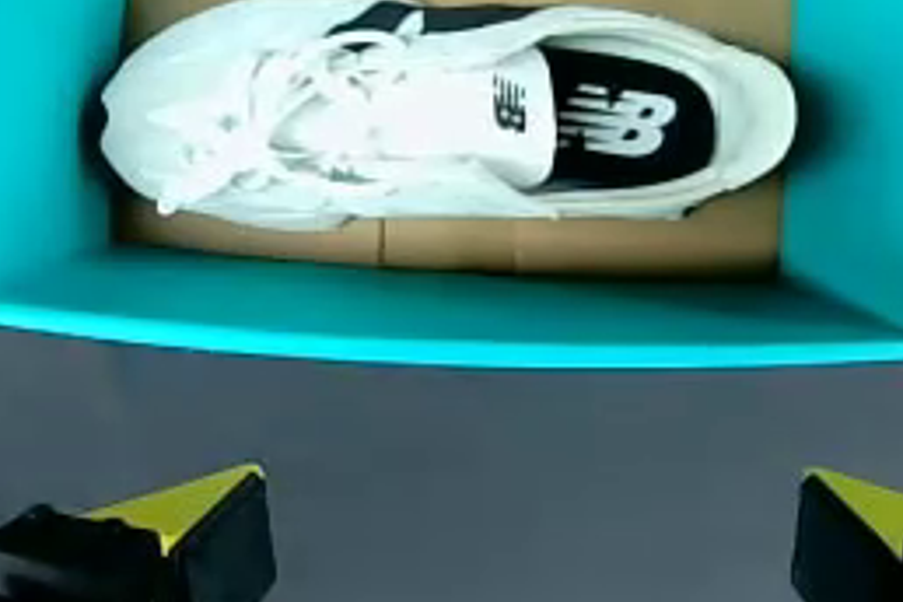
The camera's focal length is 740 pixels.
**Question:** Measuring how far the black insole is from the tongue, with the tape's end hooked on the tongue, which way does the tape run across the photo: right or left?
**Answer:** Right

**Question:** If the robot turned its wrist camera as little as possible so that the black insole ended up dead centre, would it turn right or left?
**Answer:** Right

